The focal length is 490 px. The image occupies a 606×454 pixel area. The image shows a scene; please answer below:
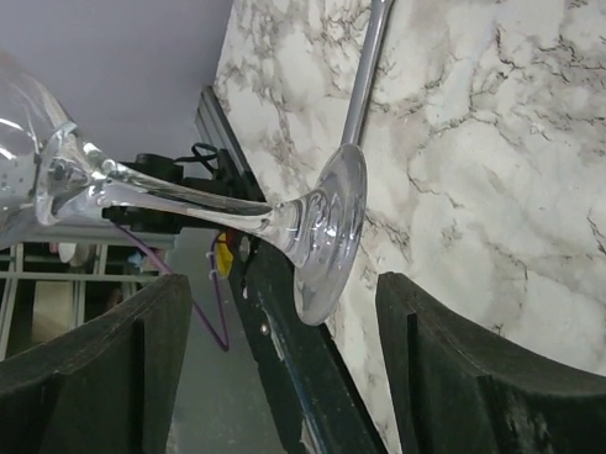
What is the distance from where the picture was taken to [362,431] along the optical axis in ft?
1.114

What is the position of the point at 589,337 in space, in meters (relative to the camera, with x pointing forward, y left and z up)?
(0.199, -0.118, -0.046)

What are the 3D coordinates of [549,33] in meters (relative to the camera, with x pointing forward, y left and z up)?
(0.223, -0.115, 0.090)

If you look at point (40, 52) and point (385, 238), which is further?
point (40, 52)

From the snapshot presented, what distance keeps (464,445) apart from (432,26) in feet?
0.927

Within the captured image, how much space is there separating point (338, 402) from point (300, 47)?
32.7 cm

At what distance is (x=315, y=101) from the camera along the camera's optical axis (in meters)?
0.436

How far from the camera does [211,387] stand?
0.660 meters

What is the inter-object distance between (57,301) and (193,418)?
7.022 ft

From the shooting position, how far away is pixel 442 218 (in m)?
0.281

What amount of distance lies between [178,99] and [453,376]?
0.804 metres

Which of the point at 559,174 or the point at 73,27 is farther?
the point at 73,27

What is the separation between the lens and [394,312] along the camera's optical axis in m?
0.119

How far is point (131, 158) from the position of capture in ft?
2.765

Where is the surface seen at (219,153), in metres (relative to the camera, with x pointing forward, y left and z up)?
(0.676, 0.117, 0.103)

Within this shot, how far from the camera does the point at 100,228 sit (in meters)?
0.805

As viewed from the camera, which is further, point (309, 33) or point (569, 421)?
point (309, 33)

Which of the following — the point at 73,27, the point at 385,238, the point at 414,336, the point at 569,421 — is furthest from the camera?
the point at 73,27

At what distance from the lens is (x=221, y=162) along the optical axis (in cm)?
66.3

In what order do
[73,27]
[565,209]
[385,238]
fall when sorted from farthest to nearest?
[73,27], [385,238], [565,209]

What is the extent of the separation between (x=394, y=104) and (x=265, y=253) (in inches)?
9.43

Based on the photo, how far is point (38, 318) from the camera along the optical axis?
97.81 inches

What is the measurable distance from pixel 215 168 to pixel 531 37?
1.638 feet
